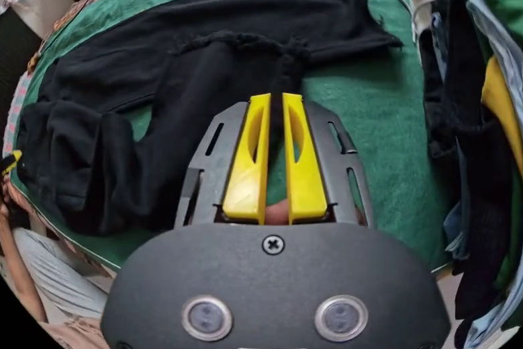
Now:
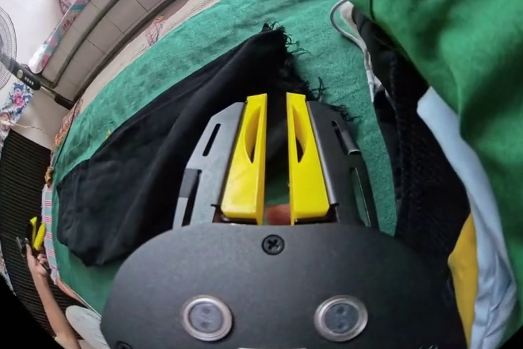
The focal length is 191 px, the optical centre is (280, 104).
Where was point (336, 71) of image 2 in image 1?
[391, 17]
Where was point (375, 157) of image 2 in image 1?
[413, 73]
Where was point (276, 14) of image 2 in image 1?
out of view
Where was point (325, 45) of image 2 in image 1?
[385, 0]
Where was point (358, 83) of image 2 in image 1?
[406, 29]
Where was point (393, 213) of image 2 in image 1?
[422, 112]
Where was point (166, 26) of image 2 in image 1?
out of view
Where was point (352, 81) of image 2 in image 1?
[402, 26]
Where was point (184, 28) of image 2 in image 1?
out of view
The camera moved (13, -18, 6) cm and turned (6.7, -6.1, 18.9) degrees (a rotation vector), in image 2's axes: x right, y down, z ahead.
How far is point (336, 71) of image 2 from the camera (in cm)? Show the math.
In image 1: (391, 17)
Lens distortion: too large to triangulate
Depth ≈ 30.8 cm
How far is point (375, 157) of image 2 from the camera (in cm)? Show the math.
In image 1: (413, 73)
Lens distortion: too large to triangulate
Depth ≈ 23.4 cm
